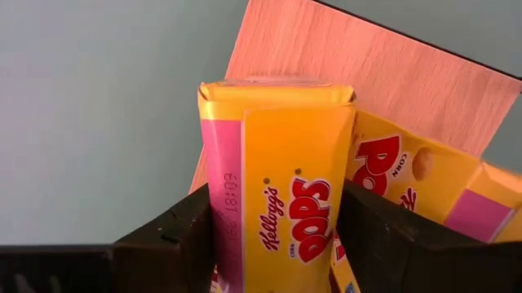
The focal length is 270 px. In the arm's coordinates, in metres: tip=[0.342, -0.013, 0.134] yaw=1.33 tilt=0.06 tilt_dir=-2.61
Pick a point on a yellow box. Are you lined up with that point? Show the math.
Yellow box: at (280, 179)
Spot straight below the gripper: (287, 192)
Error right in the image ≈ -0.004 m
Error up in the image ≈ 0.021 m
Image right, in the arm's axes = (cos(yaw), sin(yaw)) = (cos(1.33), sin(1.33)) = (0.238, 0.971)
Image up, in the arm's axes = (-sin(yaw), cos(yaw)) = (-0.971, 0.238)
Move = error right × image right + error up × image up = -0.004 × (0.238, 0.971) + 0.021 × (-0.971, 0.238) = (-0.021, 0.001) m
Target = tip + move = (0.342, -0.013) + (-0.021, 0.001) = (0.321, -0.012) m
Distance to move = √((-0.021)² + 0.001²) = 0.021 m
Lined up (within 0.02 m)? 0.021 ≥ 0.02, so no
